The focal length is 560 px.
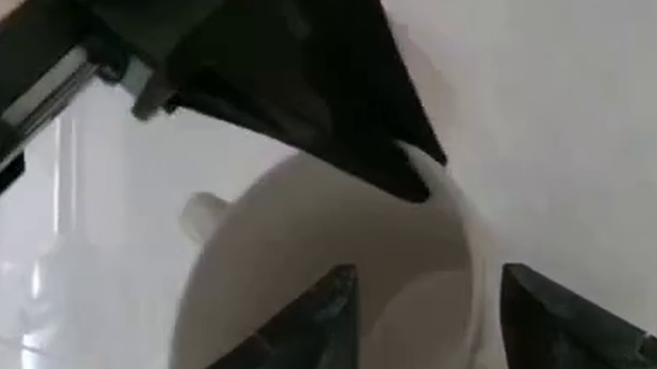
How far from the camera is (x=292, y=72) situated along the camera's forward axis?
13.6cm

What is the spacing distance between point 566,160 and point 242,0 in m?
0.164

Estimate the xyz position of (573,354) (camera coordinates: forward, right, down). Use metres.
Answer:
(0.073, 0.034, 0.024)

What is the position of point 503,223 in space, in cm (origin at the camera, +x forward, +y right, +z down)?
(23.5, 7.6, 1.7)

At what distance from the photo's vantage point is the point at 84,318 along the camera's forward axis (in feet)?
1.148

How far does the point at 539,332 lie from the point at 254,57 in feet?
0.283

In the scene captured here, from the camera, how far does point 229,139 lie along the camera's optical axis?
356 mm

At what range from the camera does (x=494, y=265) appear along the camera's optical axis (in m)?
0.229

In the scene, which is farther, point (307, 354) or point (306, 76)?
point (306, 76)

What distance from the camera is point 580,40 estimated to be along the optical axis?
0.842 feet

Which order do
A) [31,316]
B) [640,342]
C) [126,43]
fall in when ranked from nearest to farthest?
[640,342]
[126,43]
[31,316]

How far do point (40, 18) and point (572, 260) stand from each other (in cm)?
19.2

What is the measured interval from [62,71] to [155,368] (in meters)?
0.216

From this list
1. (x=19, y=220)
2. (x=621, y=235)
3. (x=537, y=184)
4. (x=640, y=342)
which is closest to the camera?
(x=640, y=342)

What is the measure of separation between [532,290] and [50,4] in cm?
11.1

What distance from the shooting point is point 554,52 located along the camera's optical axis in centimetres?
26.1

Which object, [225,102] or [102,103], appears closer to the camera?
[225,102]

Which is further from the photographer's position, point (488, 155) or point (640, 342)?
point (488, 155)

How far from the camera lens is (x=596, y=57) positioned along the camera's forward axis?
0.815 ft

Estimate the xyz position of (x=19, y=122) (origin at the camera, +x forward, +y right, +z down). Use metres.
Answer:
(0.123, -0.064, -0.013)

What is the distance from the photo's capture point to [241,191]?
33.0 cm

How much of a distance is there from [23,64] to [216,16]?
0.132 ft

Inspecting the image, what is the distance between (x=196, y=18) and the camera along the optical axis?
0.405 feet
